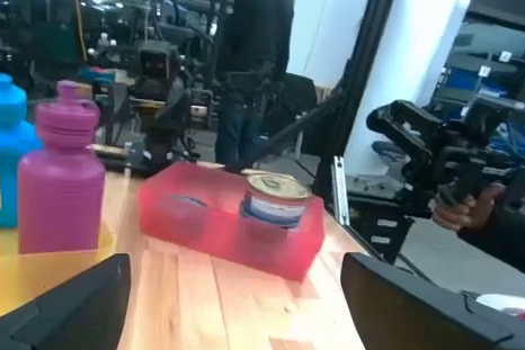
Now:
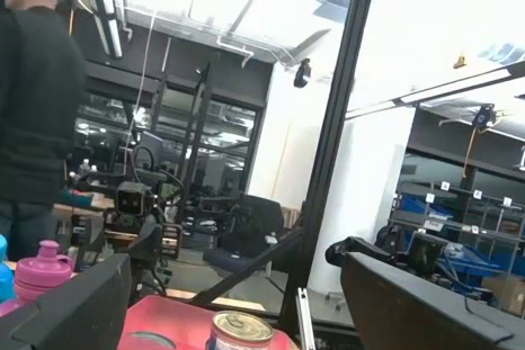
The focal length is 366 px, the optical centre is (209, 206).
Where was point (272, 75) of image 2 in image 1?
out of view
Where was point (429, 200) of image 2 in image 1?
[483, 74]
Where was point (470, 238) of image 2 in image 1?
[521, 116]
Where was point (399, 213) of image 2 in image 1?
[444, 90]
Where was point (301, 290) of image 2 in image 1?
[337, 159]
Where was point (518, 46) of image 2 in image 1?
out of view
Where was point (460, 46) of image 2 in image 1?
out of view
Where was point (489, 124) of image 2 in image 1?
out of view
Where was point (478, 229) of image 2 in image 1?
out of view
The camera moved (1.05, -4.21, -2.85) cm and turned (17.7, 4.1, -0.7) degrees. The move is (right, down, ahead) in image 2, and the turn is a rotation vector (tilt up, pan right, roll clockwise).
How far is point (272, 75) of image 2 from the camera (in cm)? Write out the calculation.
Same point in image 1: out of view, so can't triangulate
Estimated depth ≈ 487.1 cm
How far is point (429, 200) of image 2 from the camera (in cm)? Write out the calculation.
Same point in image 1: (483, 74)
Lens distortion: small
Corrected for the turn = (483, 74) rotated by (-17.7, -4.1, 0.7) degrees = (431, 198)
Shift in x = 431 − 429 = 2 px, too small to triangulate
Estimated depth ≈ 484.6 cm
